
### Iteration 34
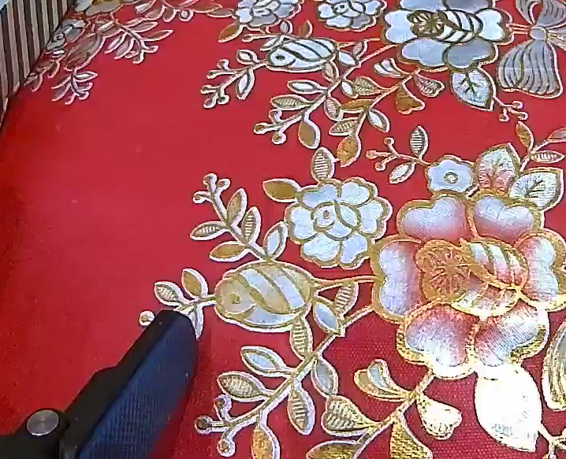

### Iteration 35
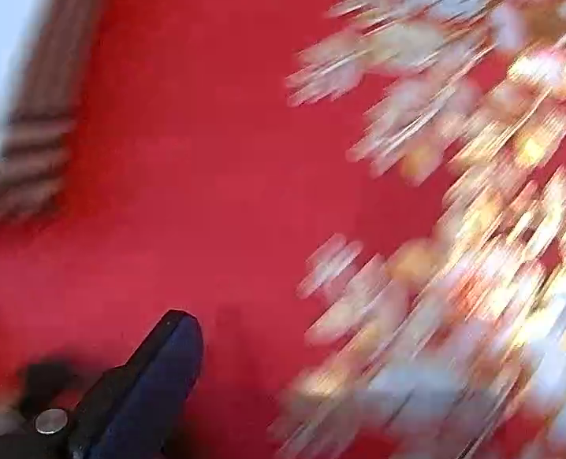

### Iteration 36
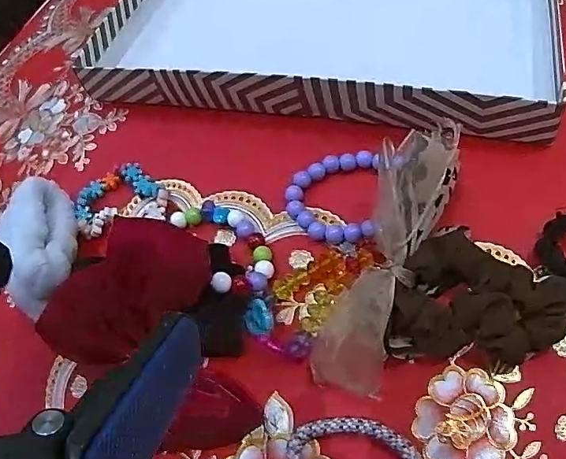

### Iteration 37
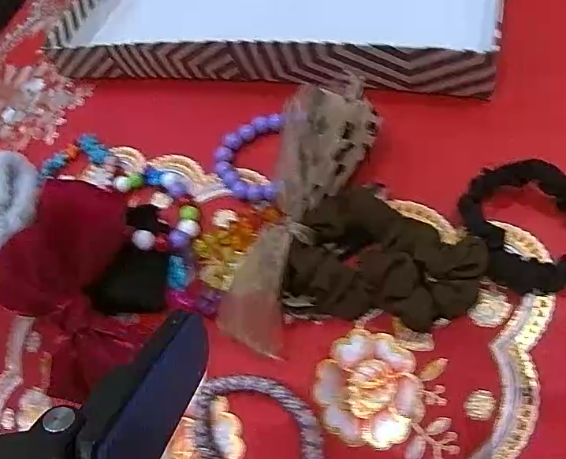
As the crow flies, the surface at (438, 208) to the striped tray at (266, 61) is 13 cm.
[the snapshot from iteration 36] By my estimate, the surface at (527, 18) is 29 cm from the camera.
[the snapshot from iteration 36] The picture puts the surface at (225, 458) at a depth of 21 cm.
